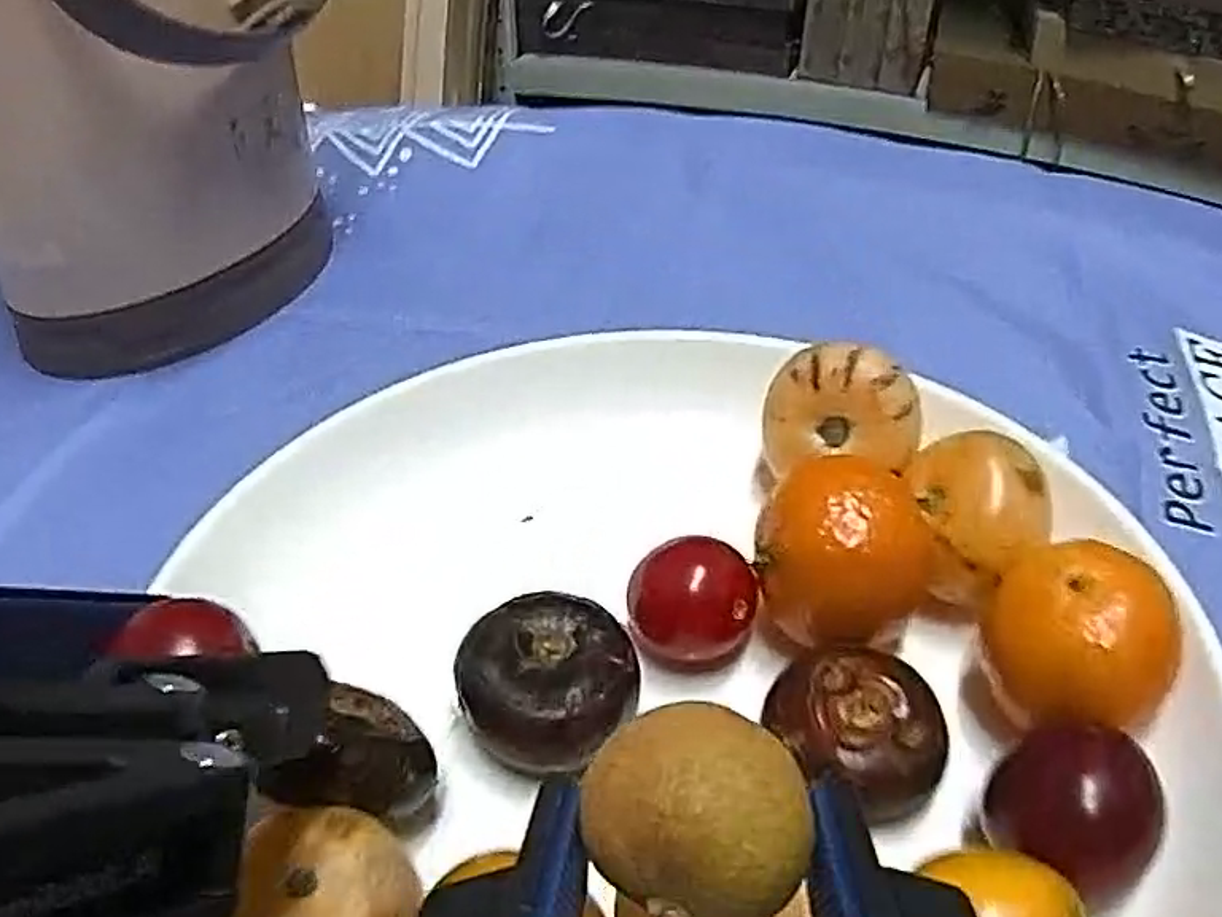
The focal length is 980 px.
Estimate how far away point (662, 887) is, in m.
0.102
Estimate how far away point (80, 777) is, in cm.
7.8
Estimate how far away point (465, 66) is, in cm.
114.2
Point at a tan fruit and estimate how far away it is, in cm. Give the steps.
Position in the image: (692, 803)
Endpoints: (581, 818), (810, 818)
Apparent size = 810 - 581 = 229 px
Real size ≈ 2.5 cm
Distance from the camera = focal length * real size / apparent size = 980 * 2.5 / 229 = 10.7 cm
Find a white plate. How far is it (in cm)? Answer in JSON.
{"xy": [489, 479], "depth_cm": 27.9}
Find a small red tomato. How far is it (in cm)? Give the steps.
Position in the image: (692, 594)
Endpoints: (627, 601), (758, 601)
Apparent size = 758 - 627 = 131 px
Real size ≈ 3.1 cm
Distance from the camera = focal length * real size / apparent size = 980 * 3.1 / 131 = 23.2 cm
